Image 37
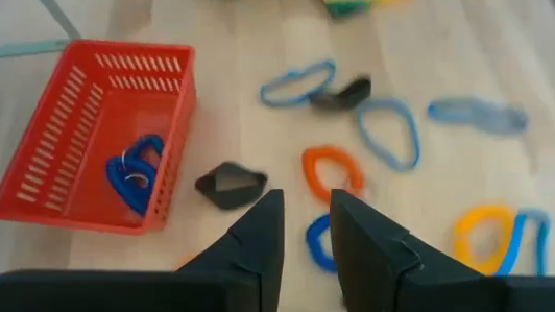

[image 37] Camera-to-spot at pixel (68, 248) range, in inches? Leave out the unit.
10.5
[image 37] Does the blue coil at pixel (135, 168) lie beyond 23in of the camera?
no
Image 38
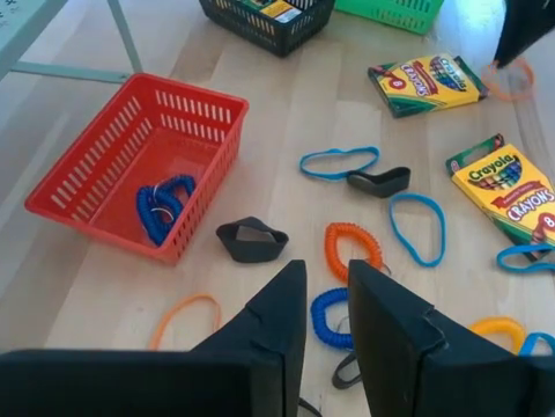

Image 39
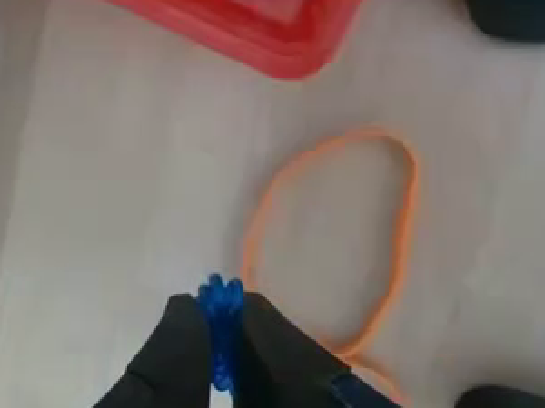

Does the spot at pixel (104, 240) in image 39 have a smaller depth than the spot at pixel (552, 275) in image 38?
yes
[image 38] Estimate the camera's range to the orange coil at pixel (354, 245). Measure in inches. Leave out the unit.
12.1
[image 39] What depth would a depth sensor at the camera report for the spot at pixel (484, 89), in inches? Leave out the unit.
6.7
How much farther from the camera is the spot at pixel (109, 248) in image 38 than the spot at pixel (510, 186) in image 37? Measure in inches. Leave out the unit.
1.7
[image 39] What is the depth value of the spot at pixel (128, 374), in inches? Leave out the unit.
2.8
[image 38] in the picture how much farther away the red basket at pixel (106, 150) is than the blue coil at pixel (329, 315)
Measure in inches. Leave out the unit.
1.8
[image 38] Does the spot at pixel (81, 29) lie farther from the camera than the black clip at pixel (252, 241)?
yes
